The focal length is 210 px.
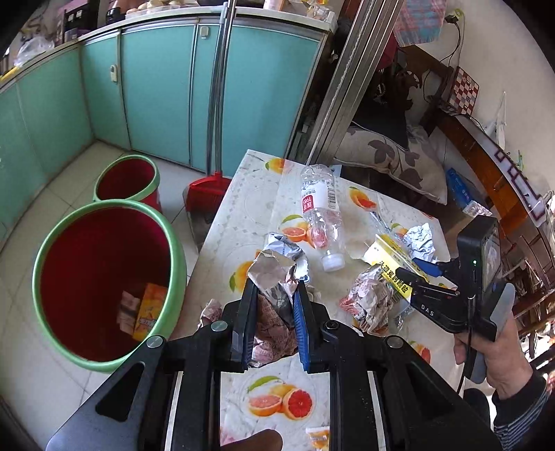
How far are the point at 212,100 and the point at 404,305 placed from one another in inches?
27.60

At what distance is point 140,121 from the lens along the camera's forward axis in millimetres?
802

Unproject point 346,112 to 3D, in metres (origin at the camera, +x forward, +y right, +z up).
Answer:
(0.384, 0.153, 0.244)

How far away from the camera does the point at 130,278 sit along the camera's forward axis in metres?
0.382

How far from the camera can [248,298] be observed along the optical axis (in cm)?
9.5

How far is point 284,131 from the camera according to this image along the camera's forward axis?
2.308ft

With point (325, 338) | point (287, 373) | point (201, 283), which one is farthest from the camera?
point (201, 283)

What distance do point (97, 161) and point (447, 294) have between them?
4.993 feet

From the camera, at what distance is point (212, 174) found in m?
0.831

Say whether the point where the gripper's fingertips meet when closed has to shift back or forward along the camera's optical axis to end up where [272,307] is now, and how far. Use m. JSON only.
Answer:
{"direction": "back", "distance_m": 0.027}

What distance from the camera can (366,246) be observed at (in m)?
0.358

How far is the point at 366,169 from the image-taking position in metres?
0.732

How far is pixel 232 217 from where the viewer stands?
327 millimetres

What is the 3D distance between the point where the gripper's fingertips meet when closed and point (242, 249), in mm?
176

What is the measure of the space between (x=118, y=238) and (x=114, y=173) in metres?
0.490

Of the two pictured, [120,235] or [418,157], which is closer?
[120,235]

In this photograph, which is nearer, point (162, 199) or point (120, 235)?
point (120, 235)

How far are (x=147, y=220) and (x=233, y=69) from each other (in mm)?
594

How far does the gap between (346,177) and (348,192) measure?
0.367 metres

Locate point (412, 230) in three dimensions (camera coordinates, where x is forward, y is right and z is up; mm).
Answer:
(366, 282, -4)

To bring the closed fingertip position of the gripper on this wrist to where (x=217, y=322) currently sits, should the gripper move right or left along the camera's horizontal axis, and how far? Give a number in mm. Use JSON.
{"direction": "left", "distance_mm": 23}

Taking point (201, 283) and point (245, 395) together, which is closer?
point (245, 395)

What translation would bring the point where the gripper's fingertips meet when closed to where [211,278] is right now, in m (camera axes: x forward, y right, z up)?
(0.135, -0.081, -0.031)

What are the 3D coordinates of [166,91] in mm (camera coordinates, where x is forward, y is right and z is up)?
(660, -440, 561)

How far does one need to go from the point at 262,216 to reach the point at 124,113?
103.0cm

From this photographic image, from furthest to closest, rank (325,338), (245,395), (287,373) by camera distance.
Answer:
(287,373) → (245,395) → (325,338)

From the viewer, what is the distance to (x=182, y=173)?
0.966 m
